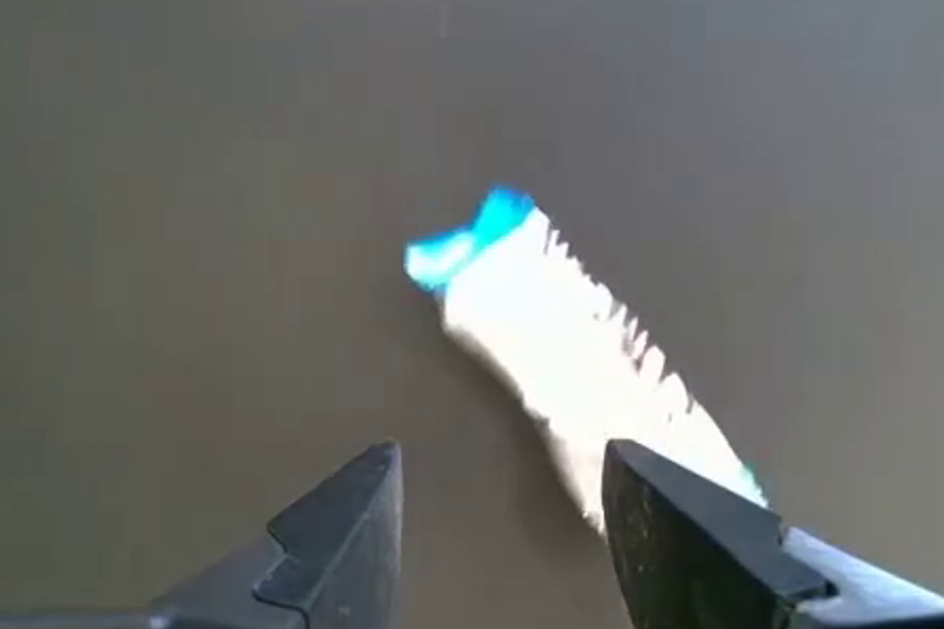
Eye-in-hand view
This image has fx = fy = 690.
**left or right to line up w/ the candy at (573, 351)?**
I'm going with right.

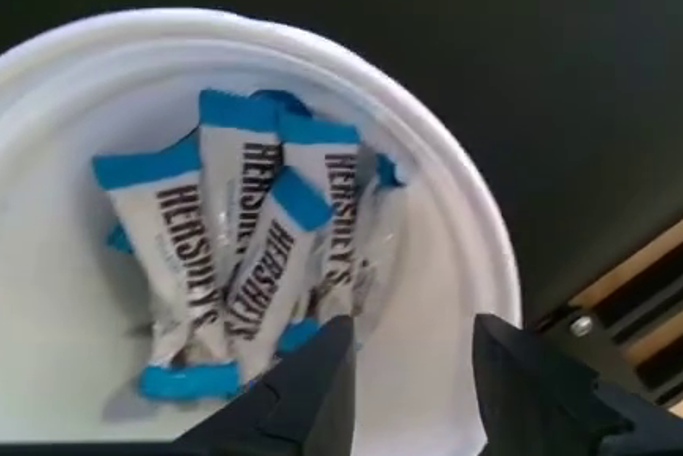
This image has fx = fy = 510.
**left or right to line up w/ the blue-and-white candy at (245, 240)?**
I'm going with left.

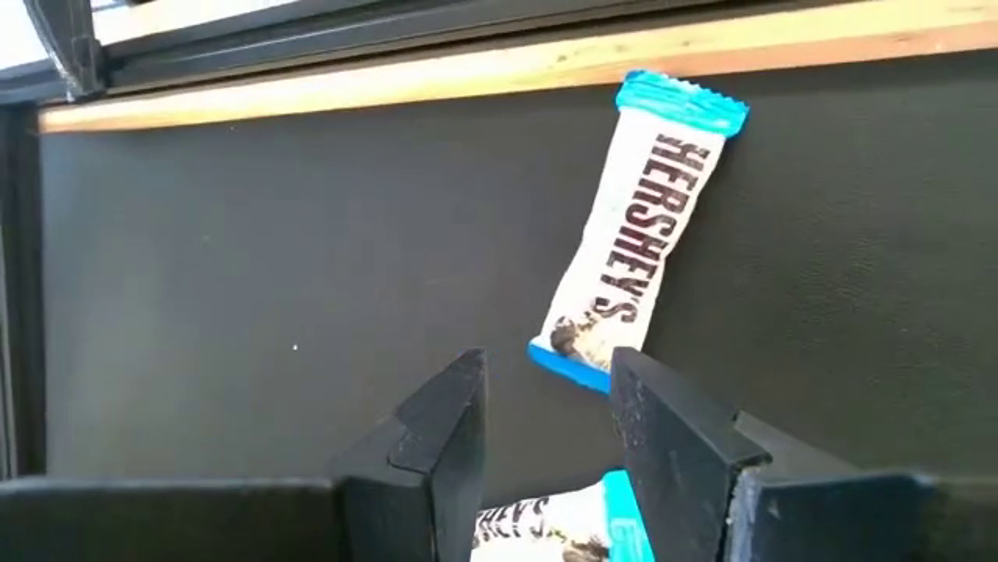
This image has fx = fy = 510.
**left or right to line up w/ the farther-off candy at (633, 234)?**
I'm going with right.

